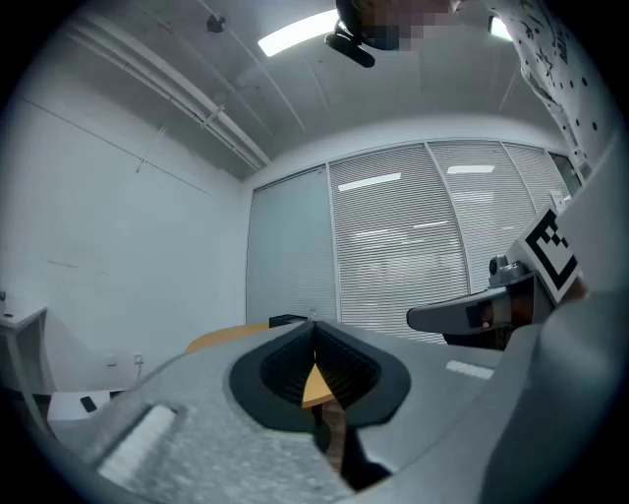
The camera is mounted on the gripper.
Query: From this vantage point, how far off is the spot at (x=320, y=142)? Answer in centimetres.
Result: The range from the camera to the spot at (x=320, y=142) is 168.6 centimetres.
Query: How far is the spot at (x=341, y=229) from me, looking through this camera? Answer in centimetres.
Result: Measured from the camera, the spot at (x=341, y=229) is 134.8 centimetres away.
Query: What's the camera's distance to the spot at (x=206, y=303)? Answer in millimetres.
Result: The z-distance from the camera to the spot at (x=206, y=303) is 1344 millimetres.
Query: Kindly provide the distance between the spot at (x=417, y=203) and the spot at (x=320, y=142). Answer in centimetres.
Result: In the real scene, the spot at (x=417, y=203) and the spot at (x=320, y=142) are separated by 140.7 centimetres, point to point.
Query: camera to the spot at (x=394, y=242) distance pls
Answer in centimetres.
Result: The spot at (x=394, y=242) sits 113.9 centimetres from the camera.
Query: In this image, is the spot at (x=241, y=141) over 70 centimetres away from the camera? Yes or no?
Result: Yes.
